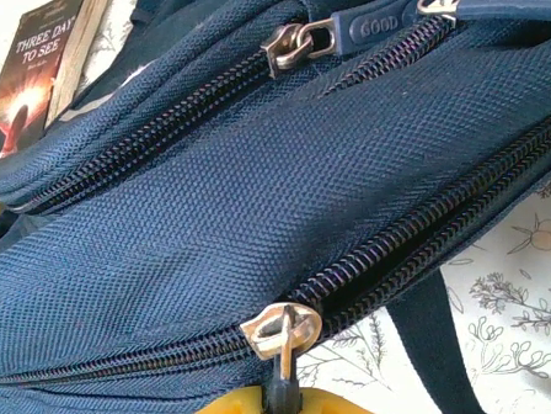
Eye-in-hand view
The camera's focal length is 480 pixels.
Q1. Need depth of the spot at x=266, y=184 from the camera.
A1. It's roughly 8.3 cm from the lens.

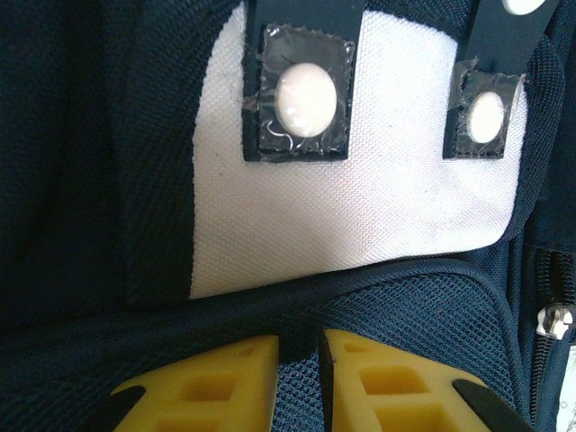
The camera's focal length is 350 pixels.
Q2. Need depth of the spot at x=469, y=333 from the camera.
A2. It's roughly 10.2 cm from the lens.

